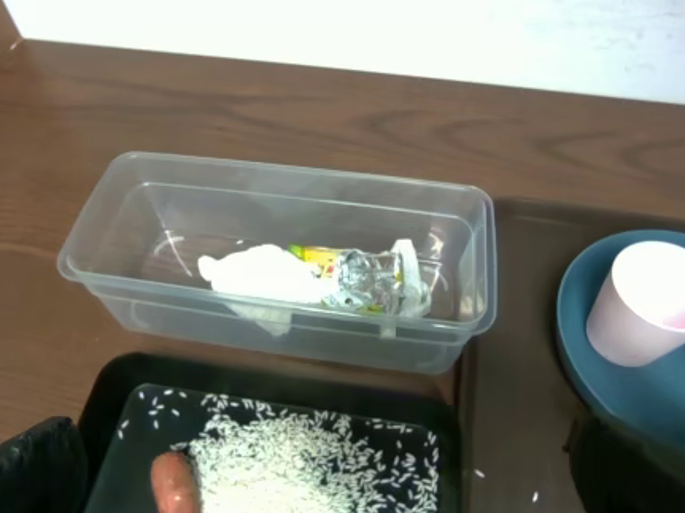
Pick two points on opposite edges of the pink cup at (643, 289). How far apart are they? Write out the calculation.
Physical size ~ 7.4 cm
Endpoints: (622, 251), (676, 347)
Size in the image = sqrt((676 - 622)**2 + (347 - 251)**2) = 110 px
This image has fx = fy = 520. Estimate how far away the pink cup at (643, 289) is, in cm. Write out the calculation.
Depth = focal length * physical size / size in the image = 520 * 7.4 / 110 = 35.0 cm
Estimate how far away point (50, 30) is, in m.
0.717
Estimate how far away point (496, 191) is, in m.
0.536
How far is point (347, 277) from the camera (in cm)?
42.8
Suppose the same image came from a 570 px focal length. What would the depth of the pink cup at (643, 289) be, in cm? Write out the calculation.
Depth = focal length * physical size / size in the image = 570 * 7.4 / 110 = 38.3 cm
